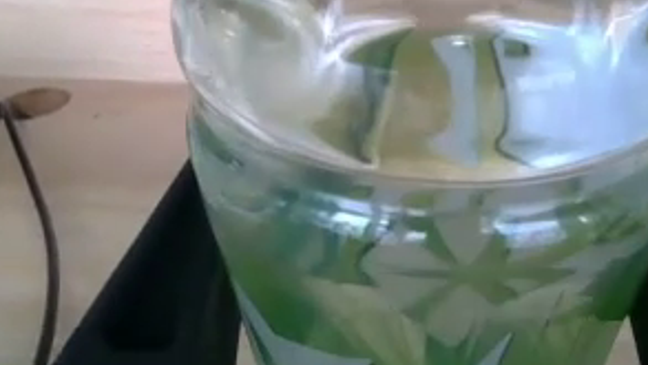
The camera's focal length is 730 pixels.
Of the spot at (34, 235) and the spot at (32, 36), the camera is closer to the spot at (34, 235).
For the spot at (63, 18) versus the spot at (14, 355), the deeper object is the spot at (63, 18).
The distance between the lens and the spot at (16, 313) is 33.9 cm.
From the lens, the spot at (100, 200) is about 41.0 cm away.
